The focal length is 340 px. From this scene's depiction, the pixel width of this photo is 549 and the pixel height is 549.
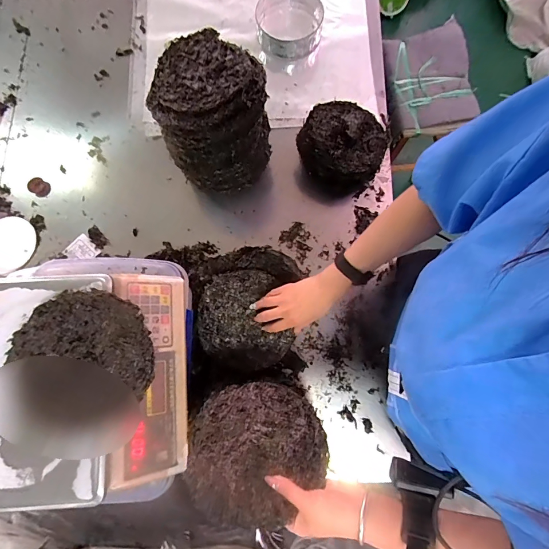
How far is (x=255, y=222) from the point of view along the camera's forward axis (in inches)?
33.62

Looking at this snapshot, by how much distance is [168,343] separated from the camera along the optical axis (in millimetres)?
582

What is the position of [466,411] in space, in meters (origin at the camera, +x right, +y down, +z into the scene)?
(0.153, 0.109, 0.273)

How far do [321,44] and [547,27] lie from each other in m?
1.287

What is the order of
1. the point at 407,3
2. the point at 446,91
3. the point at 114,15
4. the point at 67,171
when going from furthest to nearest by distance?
the point at 407,3, the point at 446,91, the point at 114,15, the point at 67,171

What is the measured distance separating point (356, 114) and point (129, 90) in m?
0.614

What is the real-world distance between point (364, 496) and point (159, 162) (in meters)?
0.828

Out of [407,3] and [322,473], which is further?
[407,3]

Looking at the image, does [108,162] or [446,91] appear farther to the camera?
[446,91]

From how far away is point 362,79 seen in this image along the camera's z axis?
36.51 inches

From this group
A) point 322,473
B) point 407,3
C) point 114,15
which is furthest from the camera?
point 407,3

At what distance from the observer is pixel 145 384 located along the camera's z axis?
18.92 inches

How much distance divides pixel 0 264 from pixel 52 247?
0.400 feet

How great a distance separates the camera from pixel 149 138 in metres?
0.890

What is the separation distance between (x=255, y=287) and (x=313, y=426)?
0.286m

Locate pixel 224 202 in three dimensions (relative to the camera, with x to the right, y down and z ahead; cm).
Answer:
(-12.5, -17.9, 85.1)

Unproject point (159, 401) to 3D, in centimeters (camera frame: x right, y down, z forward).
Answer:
(-18.5, 20.3, 55.4)

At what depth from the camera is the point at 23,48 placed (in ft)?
3.158

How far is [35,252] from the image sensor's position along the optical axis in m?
0.826

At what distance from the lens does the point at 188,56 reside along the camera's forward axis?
2.052 feet

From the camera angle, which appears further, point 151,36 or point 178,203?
point 151,36

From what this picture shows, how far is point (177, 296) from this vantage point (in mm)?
613

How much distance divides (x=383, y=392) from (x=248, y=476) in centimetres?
40.6
